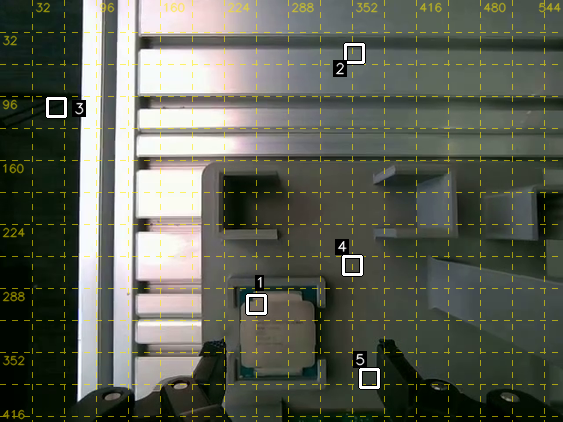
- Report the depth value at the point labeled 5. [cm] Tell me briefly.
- The point labeled 5 is at a depth of 21.5 centimeters.
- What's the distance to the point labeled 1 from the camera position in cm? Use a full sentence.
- The distance between the lens and the point labeled 1 is 20.1 centimeters.
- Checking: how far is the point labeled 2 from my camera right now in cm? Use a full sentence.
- The camera sees the point labeled 2 at a depth of 22.8 centimeters.
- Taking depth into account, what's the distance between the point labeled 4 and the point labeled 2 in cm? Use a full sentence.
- The Euclidean distance from the point labeled 4 to the point labeled 2 measures 13.8 centimeters.
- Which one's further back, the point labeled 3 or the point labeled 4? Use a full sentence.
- Between the point labeled 3 and the point labeled 4, the greater distance from the camera belongs to the point labeled 3.
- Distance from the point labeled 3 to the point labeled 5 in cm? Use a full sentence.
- The segment joining the point labeled 5 and the point labeled 3 has a length of 123.2 centimeters.
